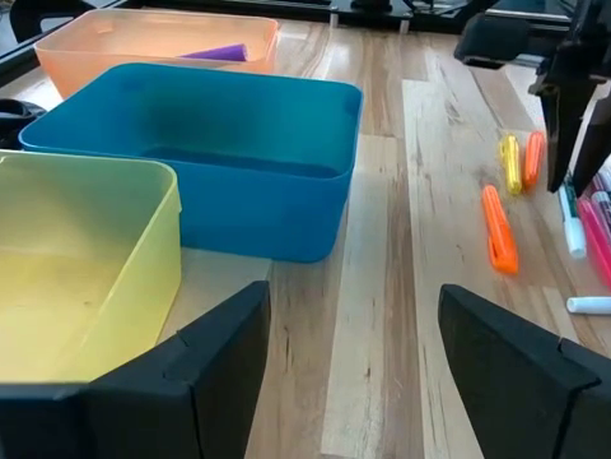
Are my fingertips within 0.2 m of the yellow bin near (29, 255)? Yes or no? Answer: no
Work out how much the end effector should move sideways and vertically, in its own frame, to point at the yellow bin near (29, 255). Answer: left 0.193 m, down 0.044 m
